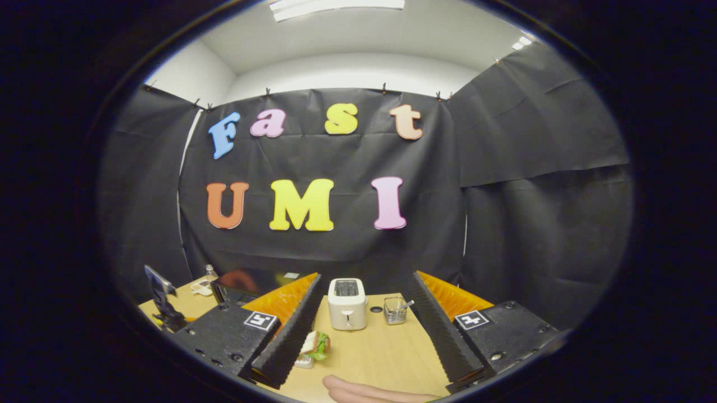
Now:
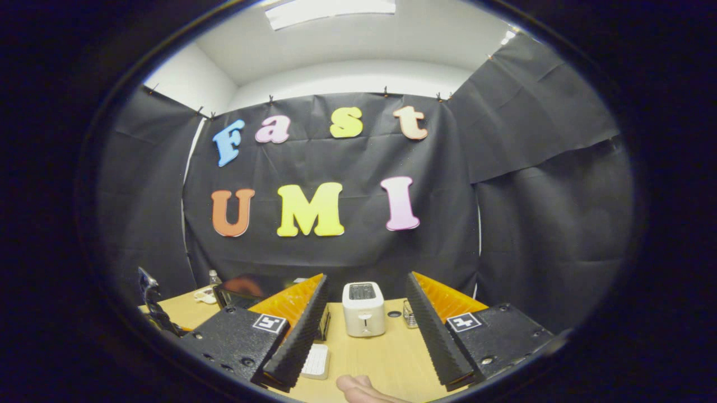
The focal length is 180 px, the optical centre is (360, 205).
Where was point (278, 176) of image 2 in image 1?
[271, 170]
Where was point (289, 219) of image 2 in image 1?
[282, 214]
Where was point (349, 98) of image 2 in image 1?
[346, 94]
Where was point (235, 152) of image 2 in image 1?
[230, 145]
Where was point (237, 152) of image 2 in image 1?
[232, 145]
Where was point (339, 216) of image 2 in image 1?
[329, 212]
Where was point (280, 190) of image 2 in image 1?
[273, 185]
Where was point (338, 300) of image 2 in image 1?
[324, 295]
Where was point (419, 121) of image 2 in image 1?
[415, 120]
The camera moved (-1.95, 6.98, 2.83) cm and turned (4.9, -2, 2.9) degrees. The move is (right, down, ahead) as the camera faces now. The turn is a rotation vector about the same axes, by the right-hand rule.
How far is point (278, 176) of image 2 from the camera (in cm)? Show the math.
Match in image 1: (271, 170)
Lens distortion: too large to triangulate
Depth ≈ 92.6 cm
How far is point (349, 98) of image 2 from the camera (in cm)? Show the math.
Match in image 1: (346, 94)
Lens distortion: too large to triangulate
Depth ≈ 100.6 cm
